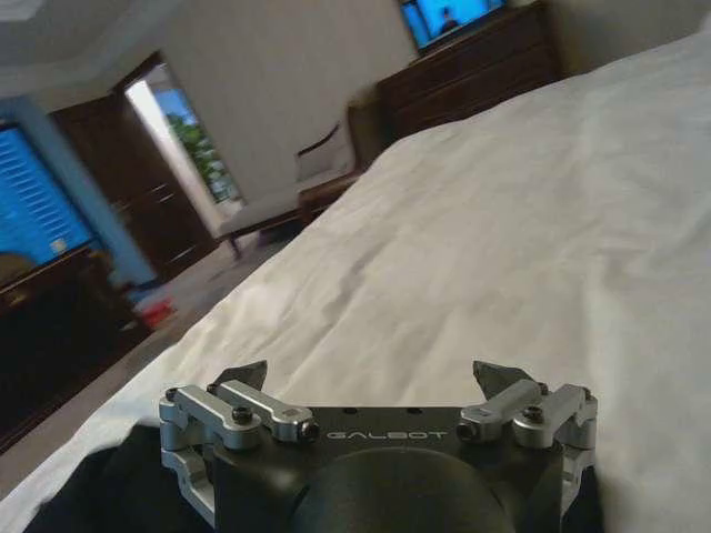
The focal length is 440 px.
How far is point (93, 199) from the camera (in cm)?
444.1
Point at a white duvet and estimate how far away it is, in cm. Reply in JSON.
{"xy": [531, 233], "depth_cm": 52.0}
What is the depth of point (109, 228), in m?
4.564
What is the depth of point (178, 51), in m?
4.056
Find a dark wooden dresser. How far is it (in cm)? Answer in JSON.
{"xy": [504, 58], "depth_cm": 261.2}
